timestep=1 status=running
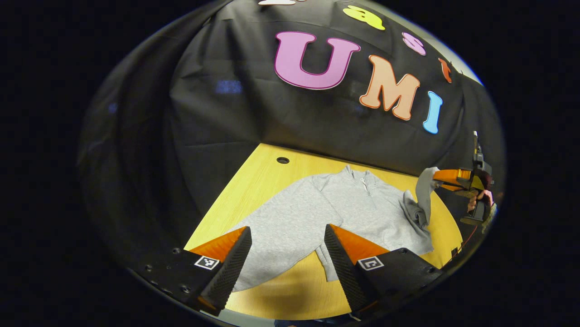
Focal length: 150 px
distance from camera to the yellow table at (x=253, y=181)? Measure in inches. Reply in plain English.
Estimated at 18.4 inches.
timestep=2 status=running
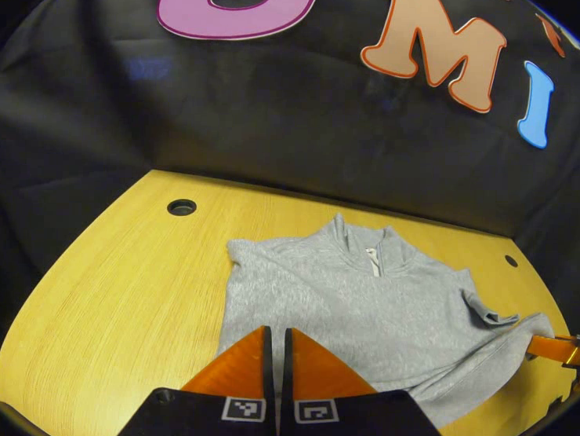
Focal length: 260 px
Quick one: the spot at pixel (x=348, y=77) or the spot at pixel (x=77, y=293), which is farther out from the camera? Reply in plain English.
It's the spot at pixel (x=348, y=77).
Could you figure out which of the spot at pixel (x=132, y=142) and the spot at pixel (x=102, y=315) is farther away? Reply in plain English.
The spot at pixel (x=132, y=142) is deeper.
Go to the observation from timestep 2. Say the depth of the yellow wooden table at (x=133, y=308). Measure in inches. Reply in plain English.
Somewhere near 8.8 inches.
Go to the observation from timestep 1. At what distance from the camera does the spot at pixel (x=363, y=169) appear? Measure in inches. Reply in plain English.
It's 26.1 inches away.
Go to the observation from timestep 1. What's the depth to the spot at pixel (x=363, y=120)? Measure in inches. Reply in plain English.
Estimated at 21.8 inches.
